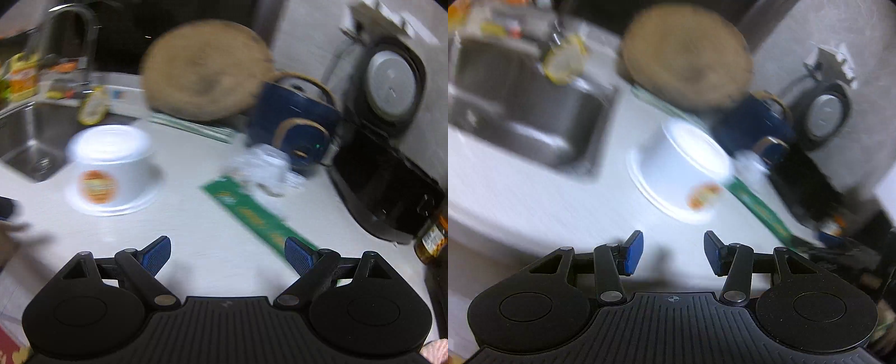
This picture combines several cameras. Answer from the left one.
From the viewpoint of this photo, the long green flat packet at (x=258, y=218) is 28.5 cm away.
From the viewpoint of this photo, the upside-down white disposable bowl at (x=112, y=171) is 21.6 cm away.
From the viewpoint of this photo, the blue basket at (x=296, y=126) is 37.4 cm away.
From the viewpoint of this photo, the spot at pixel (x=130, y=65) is 56.3 cm away.
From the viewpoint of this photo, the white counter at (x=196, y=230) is 26.4 cm away.
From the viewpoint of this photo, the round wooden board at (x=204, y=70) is 50.9 cm away.
